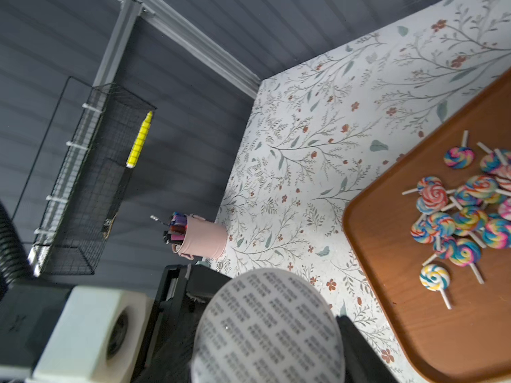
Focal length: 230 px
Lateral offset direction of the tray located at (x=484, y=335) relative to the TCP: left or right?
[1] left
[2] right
2

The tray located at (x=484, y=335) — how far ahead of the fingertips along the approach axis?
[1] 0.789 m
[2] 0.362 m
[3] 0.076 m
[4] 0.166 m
3

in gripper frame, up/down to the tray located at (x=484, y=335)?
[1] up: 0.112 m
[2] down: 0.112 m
2

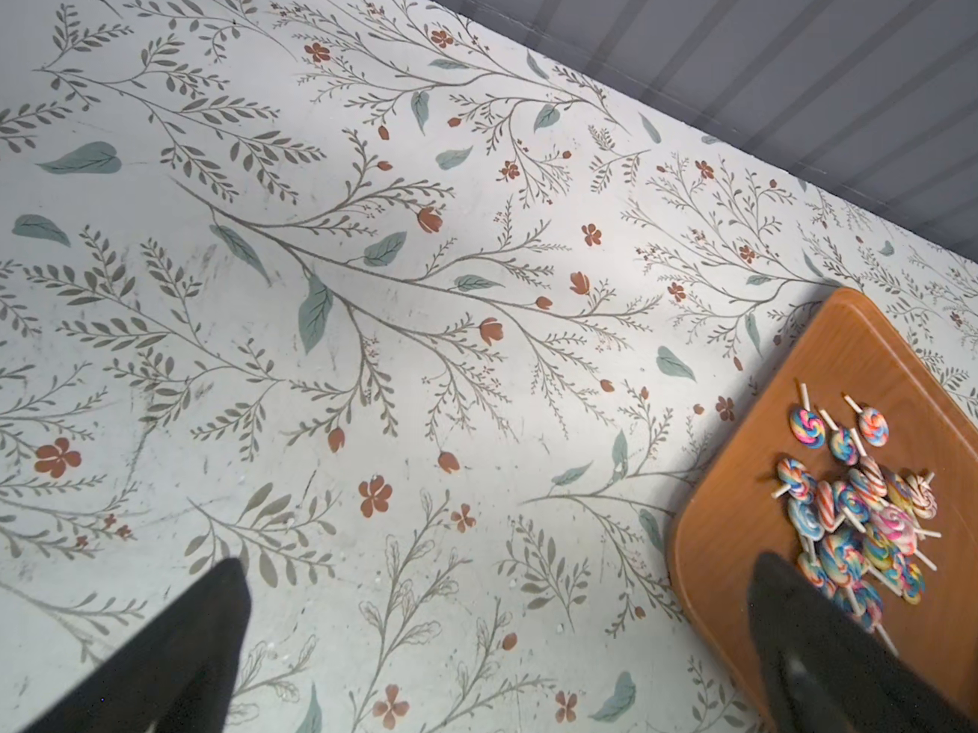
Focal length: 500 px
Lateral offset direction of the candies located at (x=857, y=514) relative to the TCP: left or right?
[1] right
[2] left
1

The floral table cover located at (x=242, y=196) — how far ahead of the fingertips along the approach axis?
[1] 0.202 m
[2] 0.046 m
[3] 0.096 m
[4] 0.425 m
1

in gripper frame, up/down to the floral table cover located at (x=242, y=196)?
Up: 0.009 m

